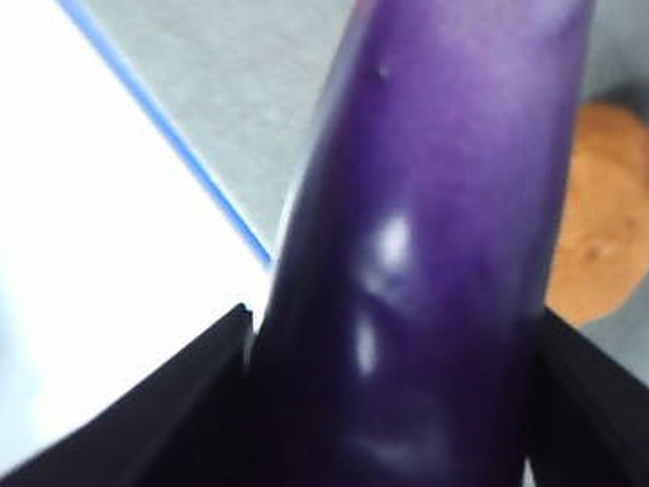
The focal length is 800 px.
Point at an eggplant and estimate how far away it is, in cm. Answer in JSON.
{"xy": [394, 345], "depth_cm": 8.7}
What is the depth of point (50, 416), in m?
0.32
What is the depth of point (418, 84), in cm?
9.5
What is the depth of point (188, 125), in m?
0.29
